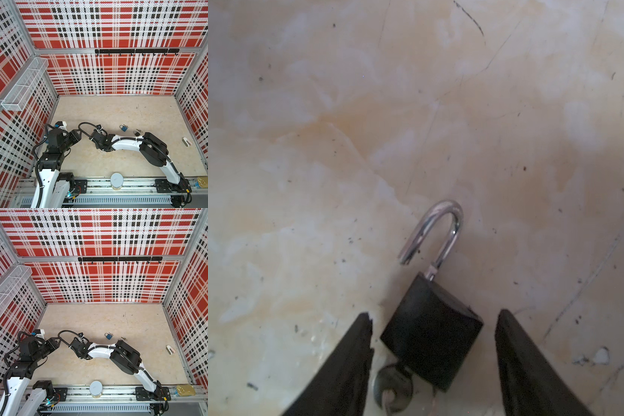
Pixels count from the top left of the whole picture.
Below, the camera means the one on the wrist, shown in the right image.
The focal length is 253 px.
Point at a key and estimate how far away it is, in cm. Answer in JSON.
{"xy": [392, 384], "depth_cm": 10.3}
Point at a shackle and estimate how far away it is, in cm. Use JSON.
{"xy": [437, 230], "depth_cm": 11.4}
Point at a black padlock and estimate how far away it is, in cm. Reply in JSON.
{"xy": [431, 342], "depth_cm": 9.6}
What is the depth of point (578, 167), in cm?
11.6
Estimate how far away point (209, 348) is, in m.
0.111
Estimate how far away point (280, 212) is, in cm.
11.9
